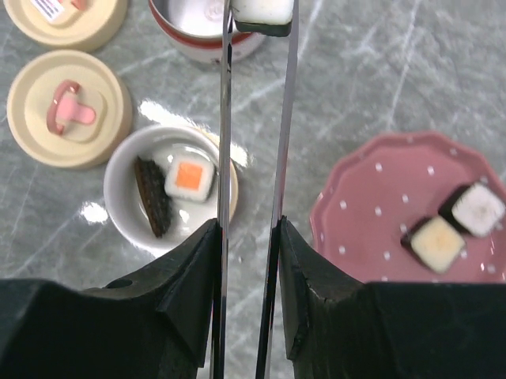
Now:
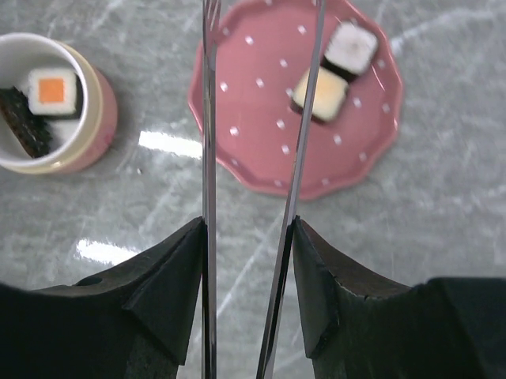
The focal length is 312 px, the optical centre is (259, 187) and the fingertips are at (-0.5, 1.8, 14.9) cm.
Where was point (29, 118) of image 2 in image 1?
[162, 197]
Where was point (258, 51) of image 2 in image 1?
[384, 180]
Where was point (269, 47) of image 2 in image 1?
[396, 180]
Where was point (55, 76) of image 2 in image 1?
[196, 163]
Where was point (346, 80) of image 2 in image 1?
[464, 239]
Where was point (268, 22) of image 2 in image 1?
[401, 156]
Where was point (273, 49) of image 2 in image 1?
[399, 182]
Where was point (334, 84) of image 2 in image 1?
[452, 240]
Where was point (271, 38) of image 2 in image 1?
[400, 171]
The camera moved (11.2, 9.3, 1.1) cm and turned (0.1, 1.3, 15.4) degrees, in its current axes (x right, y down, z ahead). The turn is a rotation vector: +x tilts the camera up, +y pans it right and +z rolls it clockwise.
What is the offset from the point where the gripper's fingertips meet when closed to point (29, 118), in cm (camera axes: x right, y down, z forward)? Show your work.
In image 1: (162, 197)
Lens distortion: small
Corrected for the turn = (162, 197) rotated by (-0.1, -1.3, -15.4) degrees = (161, 224)
Shift in x = 161 - 29 = 132 px
Pixels from centre = 161 - 259 = -98 px
Depth = (focal length * move right - pixels from centre * move ahead) / shift = (312 * 11.2 - (-98) * 1.1) / 132 = (3494.4 - (-107.8)) / 132 = 3602.2 / 132 = 27.3 cm
Right of the camera ~ -20.4 cm
Down from the camera ~ -6.1 cm
From the fingertips = (right, down, depth) - fingertips = (-20.4, -6.1, 27.3) - (-0.5, 1.8, 14.9) = (-19.9, -7.9, 12.4) cm
Would the fingertips close on that exact spot? no
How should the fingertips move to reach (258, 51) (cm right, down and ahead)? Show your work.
In image 1: (384, 180)
Lens distortion: small
Corrected for the turn = (384, 180) rotated by (-0.1, -1.3, -15.4) degrees = (370, 149)
Shift in x = 370 - 258 = 112 px
Pixels from centre = 370 - 259 = 111 px
Depth = (focal length * move right - pixels from centre * move ahead) / shift = (312 * 11.2 - 111 * 1.1) / 112 = (3494.4 - 122.1) / 112 = 3372.3 / 112 = 30.1 cm
Right of the camera = (x - centre x) * depth / focal length = (258 - 259) * 30.1 / 312 = -0.1 cm
Down from the camera = (y - centre y) * depth / focal length = (51 - 187) * 30.1 / 312 = -13.1 cm
From the fingertips = (right, down, depth) - fingertips = (-0.1, -13.1, 30.1) - (-0.5, 1.8, 14.9) = (0.4, -14.9, 15.2) cm
Would the fingertips close on that exact spot? no
